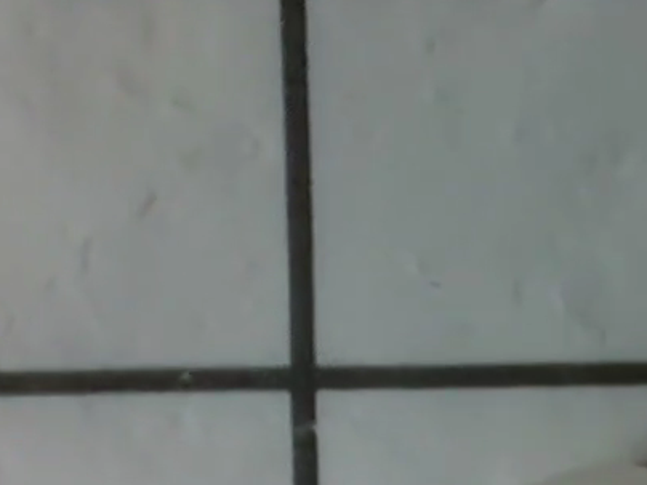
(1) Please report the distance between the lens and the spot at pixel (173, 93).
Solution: 14.7 centimetres
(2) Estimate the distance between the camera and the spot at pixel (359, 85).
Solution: 14.4 centimetres
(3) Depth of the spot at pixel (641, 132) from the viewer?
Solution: 13.9 centimetres
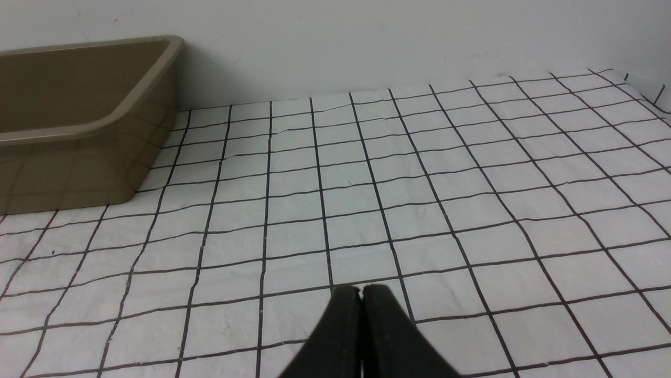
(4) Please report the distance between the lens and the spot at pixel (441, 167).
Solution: 43.0 centimetres
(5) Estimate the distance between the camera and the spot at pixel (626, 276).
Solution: 31.0 centimetres
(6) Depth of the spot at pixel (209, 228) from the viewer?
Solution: 39.0 centimetres
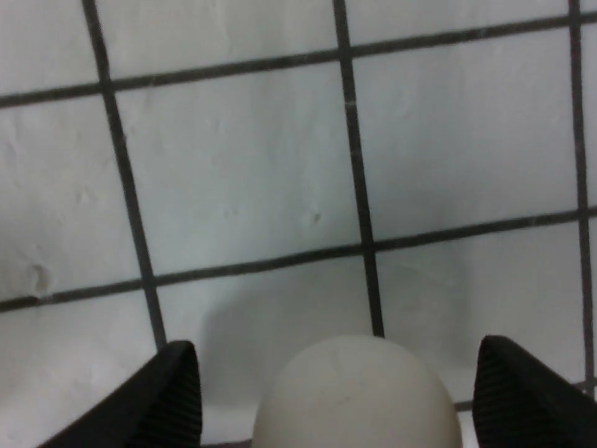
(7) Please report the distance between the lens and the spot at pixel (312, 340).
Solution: 12.3 centimetres
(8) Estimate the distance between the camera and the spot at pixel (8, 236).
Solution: 11.7 centimetres
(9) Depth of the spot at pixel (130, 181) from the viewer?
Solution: 11.6 centimetres
